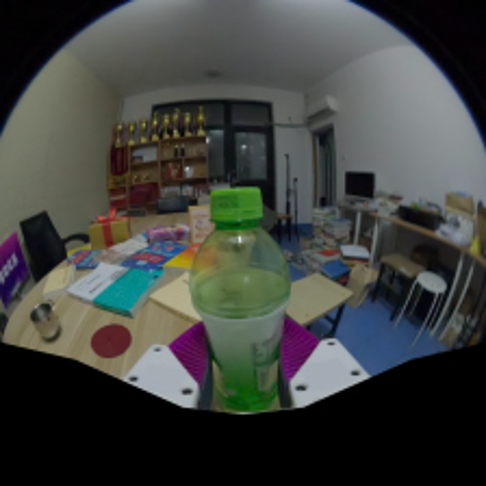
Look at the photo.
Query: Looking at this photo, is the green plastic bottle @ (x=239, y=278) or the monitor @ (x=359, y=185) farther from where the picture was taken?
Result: the monitor
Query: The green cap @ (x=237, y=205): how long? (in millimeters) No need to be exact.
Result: about 24 millimeters
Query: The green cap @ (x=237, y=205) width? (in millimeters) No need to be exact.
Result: about 15 millimeters
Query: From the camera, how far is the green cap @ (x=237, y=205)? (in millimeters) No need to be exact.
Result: about 87 millimeters
